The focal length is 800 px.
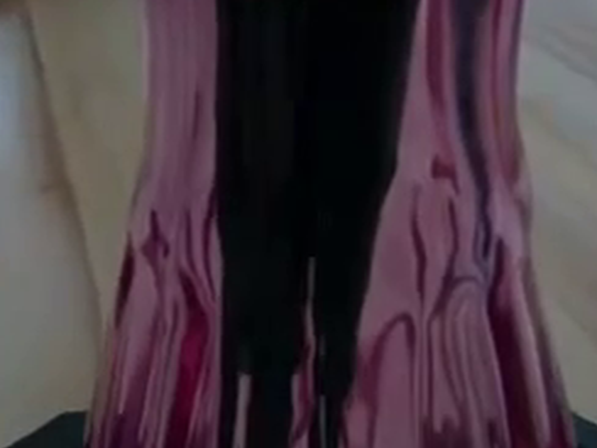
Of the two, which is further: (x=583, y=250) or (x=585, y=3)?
(x=585, y=3)

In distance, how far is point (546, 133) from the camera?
28.7 cm

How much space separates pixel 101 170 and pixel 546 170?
0.148 m

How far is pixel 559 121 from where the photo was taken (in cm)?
29.6

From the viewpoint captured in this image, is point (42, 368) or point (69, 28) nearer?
point (42, 368)

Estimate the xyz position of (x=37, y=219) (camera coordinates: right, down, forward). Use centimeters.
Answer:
(-8.3, -0.2, 24.8)

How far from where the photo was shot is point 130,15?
0.405m

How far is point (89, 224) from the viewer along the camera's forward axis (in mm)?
244

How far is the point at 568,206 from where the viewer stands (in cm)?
24.7

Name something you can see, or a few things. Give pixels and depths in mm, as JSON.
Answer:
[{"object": "purple vase", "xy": [326, 282], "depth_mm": 74}]

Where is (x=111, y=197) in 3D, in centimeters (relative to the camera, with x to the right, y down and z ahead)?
(-6.1, -0.9, 25.8)

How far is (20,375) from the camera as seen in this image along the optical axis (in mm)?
187

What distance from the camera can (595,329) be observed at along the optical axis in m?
0.199

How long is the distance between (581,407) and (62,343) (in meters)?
0.125

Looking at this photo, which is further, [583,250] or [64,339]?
[583,250]

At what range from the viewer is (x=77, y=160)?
28.0cm

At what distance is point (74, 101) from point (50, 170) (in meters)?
0.057
